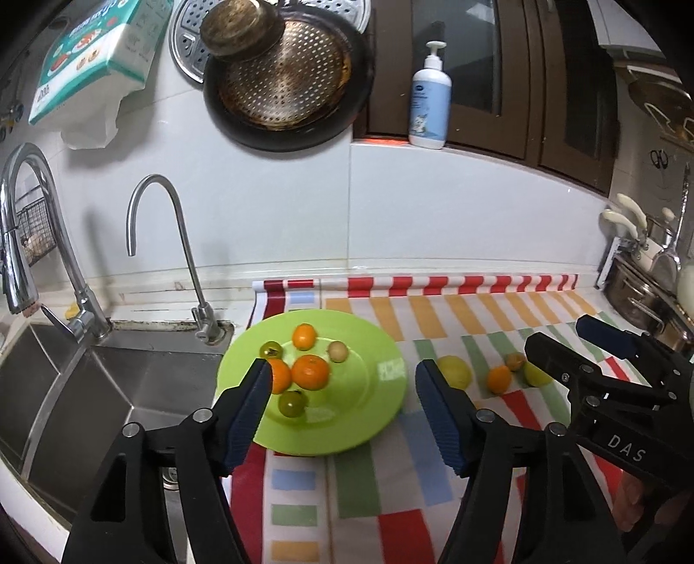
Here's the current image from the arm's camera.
Prompt: Which object lies further away from the lens, the point at (161, 214) or the point at (534, 396)? Reply in plain English.
Response: The point at (161, 214) is deeper.

Prompt: Calculate the distance from the point at (355, 302) to the point at (161, 214). Reply in plain English.
Response: Around 0.362 m, point to point.

Prompt: Between the point at (355, 302) and the point at (441, 369), which is further from where the shot was taken? Reply in plain English.
Response: The point at (355, 302) is further away.

Prompt: Is the point at (271, 108) more remote from the camera than the point at (207, 284)?
Response: no

Prompt: The point at (383, 515) is how far from the camera? Reply in plain English.
Response: It's about 0.172 m away.

